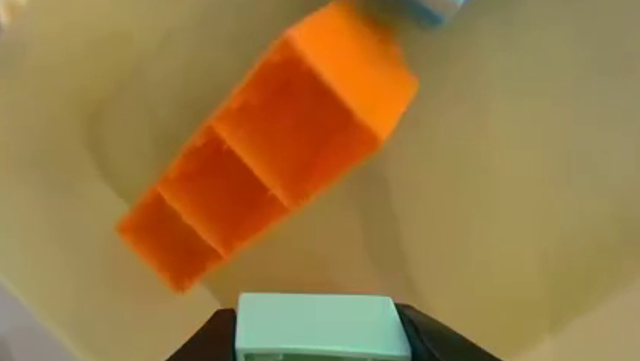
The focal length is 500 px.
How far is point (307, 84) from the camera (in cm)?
11.6
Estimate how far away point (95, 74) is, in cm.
17.4
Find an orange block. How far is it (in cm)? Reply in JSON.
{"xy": [307, 117], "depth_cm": 11.9}
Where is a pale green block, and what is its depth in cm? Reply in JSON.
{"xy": [321, 343], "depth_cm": 8.7}
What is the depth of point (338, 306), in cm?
9.8
